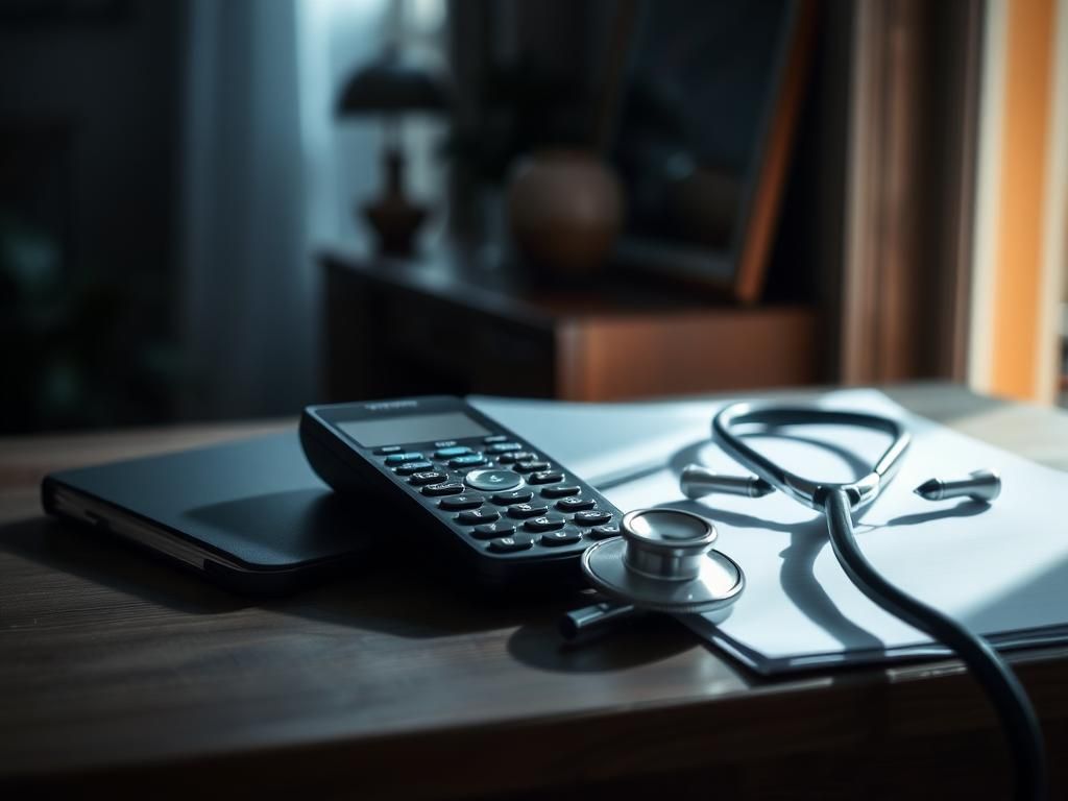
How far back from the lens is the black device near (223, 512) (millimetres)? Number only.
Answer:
593
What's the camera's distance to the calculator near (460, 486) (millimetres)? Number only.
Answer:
579
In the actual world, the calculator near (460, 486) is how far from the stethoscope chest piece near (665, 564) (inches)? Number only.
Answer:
3.4
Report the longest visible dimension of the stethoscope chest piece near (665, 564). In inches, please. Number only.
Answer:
1.8
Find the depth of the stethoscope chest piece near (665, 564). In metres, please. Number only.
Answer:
0.520
